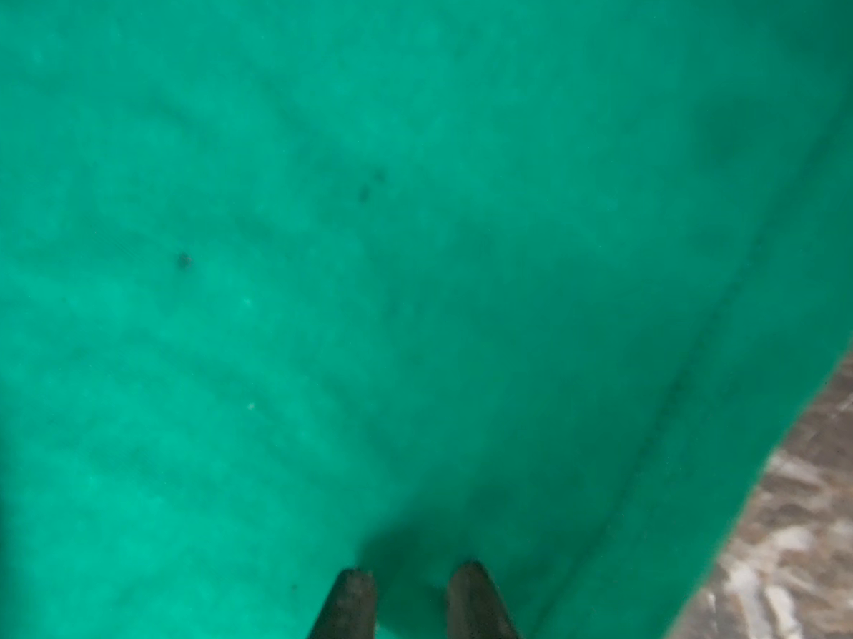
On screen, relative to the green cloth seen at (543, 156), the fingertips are lower.
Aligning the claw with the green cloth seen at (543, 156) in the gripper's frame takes 0.8 inches to the right and 3.0 inches up.
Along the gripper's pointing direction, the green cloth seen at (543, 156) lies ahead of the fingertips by 0.6 inches.
